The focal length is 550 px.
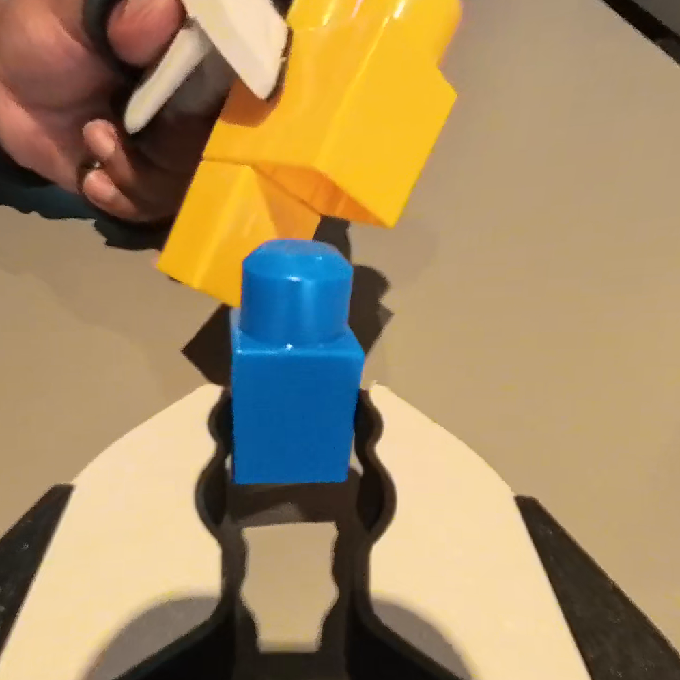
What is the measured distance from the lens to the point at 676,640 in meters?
0.155

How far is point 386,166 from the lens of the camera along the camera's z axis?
0.503 feet

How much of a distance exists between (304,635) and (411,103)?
0.149 meters

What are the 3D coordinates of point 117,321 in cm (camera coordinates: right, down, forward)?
(-10.1, -0.6, 24.2)

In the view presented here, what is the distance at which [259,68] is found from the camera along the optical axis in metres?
0.157

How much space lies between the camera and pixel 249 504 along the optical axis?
0.181m

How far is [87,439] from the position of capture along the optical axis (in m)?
0.198

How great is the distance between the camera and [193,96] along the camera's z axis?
20.3 cm

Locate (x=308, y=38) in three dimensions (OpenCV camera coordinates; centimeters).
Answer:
(-1.0, -7.8, 16.1)

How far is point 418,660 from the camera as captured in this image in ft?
0.200

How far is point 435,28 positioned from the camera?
0.154m

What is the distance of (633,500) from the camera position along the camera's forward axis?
0.610 feet

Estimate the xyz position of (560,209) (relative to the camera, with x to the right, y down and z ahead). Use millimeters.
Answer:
(105, -59, 295)
